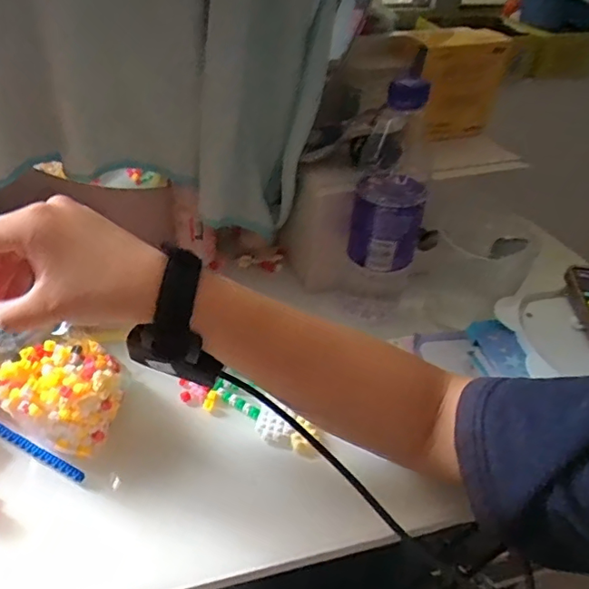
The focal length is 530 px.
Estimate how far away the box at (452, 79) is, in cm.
59.0
